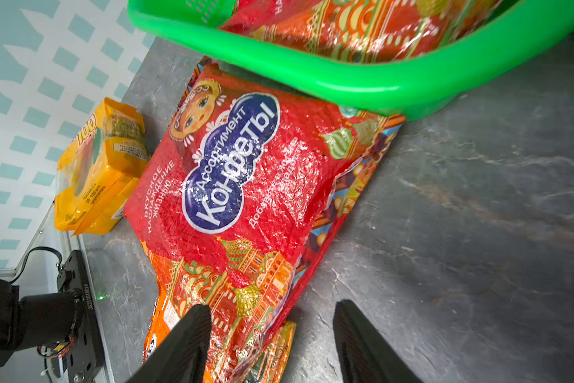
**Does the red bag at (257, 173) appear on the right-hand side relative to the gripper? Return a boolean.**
False

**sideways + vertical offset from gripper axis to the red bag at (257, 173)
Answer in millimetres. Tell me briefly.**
Move 12 mm to the left and 26 mm up.

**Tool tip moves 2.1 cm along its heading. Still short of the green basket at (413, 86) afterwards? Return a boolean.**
True

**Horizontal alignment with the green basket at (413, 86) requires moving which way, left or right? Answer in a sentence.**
Relative to the end effector, the green basket at (413, 86) falls on the right.

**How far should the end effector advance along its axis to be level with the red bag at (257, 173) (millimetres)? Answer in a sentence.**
The red bag at (257, 173) lies ahead of the gripper tips, along the gripper axis, by 93 mm.

